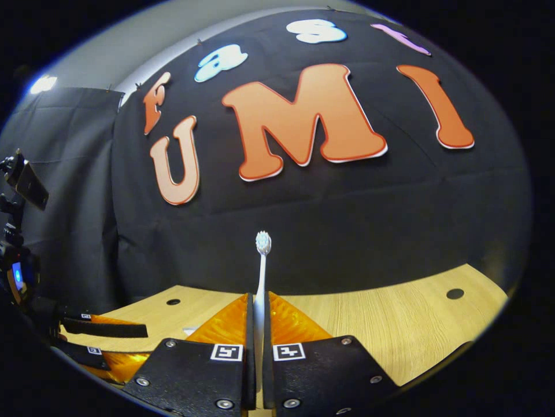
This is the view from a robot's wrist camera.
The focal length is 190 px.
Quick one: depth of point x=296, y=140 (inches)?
Around 16 inches.
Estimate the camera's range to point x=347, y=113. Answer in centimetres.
Around 35 centimetres.
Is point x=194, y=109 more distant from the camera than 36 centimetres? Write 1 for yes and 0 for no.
1
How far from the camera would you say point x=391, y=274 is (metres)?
Around 0.38 metres.
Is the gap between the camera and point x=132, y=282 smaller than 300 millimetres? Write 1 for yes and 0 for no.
0
